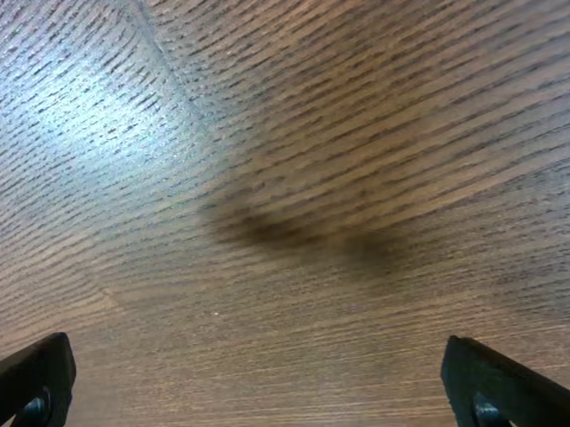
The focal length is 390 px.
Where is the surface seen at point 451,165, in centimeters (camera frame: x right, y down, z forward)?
(4.0, -1.1, 9.3)

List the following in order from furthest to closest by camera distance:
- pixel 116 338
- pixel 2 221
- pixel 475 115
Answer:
pixel 116 338 → pixel 2 221 → pixel 475 115

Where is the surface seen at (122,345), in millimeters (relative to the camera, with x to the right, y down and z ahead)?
(-69, 57, 161)

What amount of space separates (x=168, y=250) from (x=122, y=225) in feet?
0.056

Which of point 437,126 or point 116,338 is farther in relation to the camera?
point 116,338

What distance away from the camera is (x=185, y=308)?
14.0cm

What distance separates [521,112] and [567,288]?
0.052 metres

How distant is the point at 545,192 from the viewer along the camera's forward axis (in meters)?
0.092

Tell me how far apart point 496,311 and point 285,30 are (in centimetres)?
9.6

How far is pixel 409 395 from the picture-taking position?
13.9cm

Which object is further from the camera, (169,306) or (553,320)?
(169,306)

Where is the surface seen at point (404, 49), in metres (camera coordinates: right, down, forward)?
(0.025, -0.035, 0.082)

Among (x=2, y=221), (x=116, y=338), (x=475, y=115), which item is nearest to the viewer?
(x=475, y=115)

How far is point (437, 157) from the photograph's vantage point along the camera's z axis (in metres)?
0.093

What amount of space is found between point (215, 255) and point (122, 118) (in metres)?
0.050

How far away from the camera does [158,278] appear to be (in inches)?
5.28

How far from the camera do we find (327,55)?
0.281ft

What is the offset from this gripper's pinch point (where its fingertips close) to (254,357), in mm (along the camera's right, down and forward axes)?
(-7, 20, 51)

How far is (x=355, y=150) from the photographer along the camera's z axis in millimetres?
96

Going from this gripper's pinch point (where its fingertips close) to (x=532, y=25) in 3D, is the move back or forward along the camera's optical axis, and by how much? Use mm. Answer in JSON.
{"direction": "back", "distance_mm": 19}

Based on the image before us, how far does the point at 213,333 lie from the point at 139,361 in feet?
0.150

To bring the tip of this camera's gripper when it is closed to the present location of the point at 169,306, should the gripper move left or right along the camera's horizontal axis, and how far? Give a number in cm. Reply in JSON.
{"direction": "left", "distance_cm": 3.8}

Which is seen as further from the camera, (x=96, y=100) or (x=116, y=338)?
(x=116, y=338)

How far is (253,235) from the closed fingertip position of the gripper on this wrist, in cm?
3.5

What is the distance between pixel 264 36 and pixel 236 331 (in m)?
0.100

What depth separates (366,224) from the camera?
0.348 ft

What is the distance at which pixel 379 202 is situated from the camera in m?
0.102
